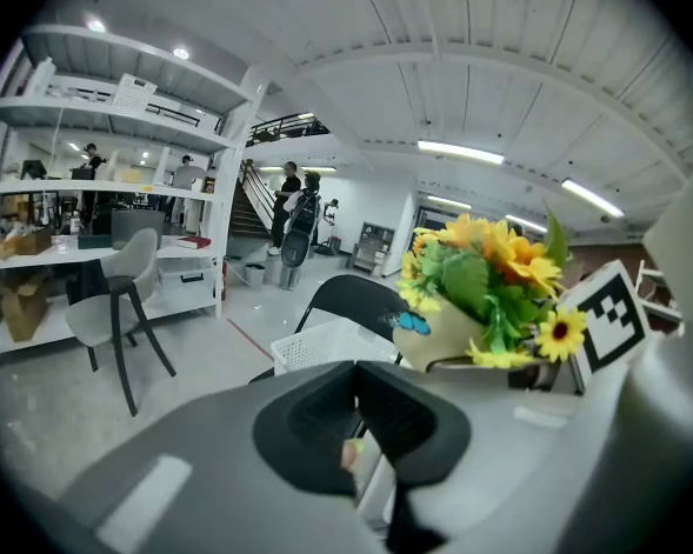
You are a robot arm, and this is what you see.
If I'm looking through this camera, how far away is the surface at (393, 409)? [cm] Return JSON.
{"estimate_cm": 7.7}
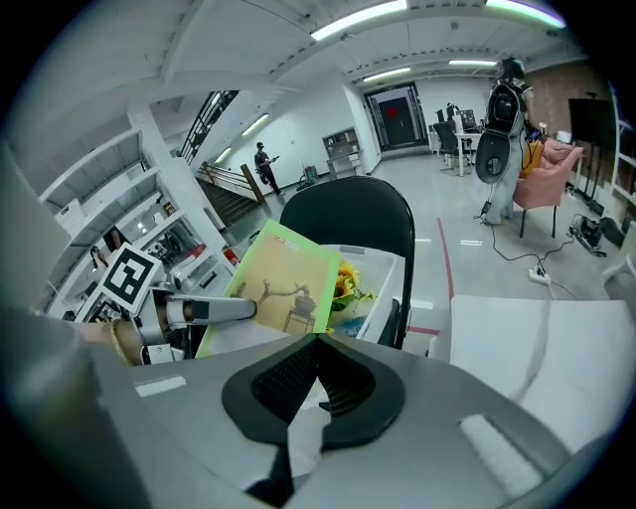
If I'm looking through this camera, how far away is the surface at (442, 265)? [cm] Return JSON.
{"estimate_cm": 90.4}
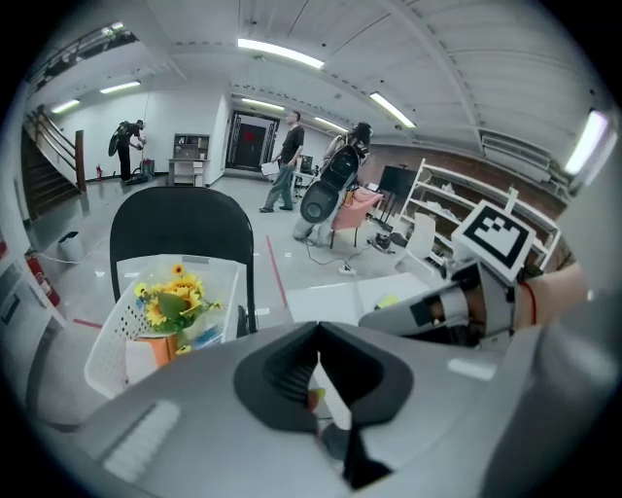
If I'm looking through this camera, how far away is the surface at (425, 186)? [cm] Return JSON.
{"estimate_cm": 264.4}
